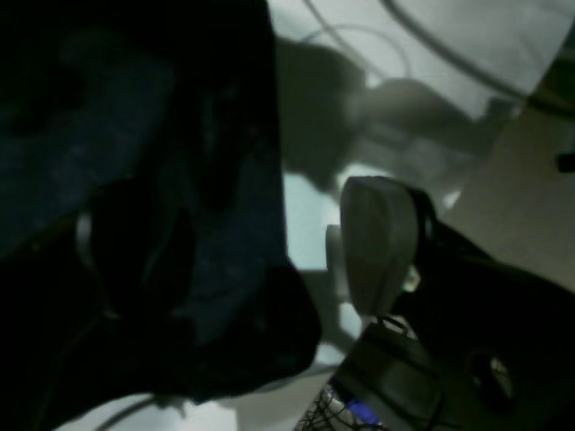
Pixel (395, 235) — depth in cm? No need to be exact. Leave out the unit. 8
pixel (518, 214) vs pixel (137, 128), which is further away pixel (518, 214)
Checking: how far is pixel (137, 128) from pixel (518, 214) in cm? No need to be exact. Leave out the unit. 120
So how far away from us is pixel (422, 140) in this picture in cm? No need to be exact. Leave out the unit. 23
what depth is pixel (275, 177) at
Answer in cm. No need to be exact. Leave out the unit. 20
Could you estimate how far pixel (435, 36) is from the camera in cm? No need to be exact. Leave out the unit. 23
